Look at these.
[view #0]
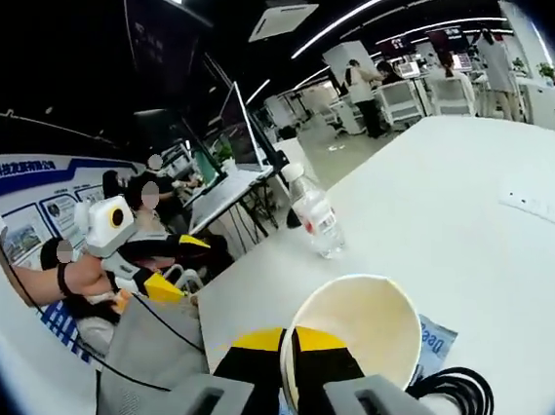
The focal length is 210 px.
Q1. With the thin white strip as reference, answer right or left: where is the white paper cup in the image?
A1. right

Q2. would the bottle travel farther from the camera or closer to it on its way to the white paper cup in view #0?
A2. closer

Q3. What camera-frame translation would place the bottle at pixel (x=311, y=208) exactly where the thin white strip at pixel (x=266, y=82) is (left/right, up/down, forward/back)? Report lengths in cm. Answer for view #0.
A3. left by 49.5, up by 375.5 and forward by 401.0

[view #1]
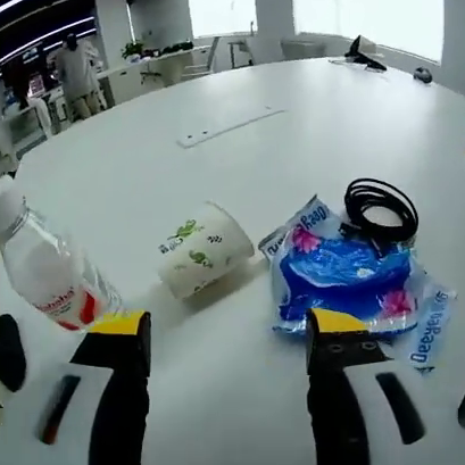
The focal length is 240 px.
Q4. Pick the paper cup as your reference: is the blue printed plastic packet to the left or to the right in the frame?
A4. right

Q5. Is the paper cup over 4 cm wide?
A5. yes

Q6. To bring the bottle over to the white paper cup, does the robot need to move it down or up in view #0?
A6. down

